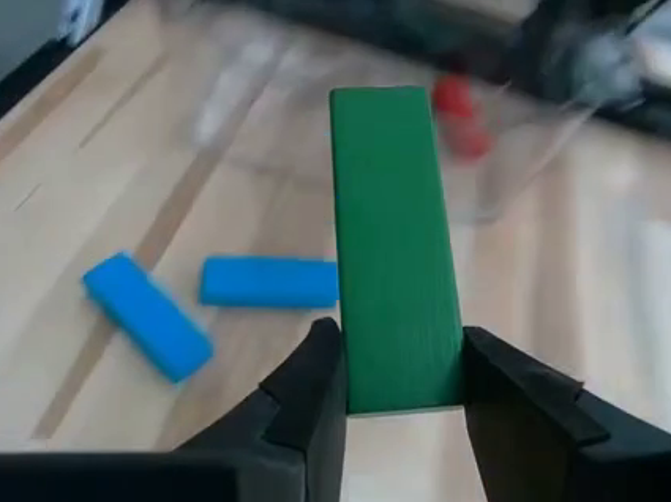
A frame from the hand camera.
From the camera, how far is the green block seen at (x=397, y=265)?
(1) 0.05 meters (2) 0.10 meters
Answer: (2)
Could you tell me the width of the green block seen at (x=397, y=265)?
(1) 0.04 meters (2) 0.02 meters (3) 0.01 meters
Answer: (2)
